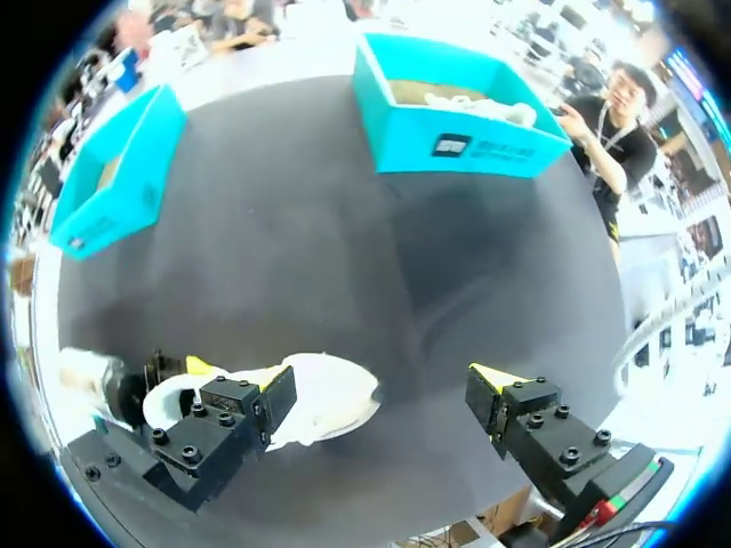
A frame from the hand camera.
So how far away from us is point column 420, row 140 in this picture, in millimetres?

Roughly 294 millimetres.

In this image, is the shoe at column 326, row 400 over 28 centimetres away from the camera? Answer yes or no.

No.

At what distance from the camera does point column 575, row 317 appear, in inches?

Roughly 14.8 inches.

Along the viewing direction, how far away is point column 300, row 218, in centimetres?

Roughly 32.4 centimetres.

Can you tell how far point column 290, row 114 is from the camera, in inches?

Roughly 14.2 inches.

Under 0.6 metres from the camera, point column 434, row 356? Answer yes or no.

Yes.

